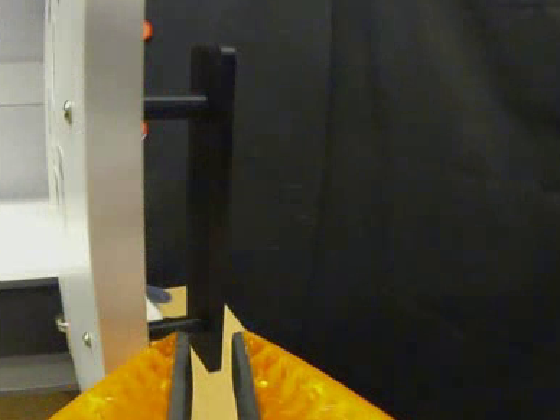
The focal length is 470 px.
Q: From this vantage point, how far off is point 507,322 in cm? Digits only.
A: 87.8
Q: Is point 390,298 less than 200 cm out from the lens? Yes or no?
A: Yes
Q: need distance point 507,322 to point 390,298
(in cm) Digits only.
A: 31.7
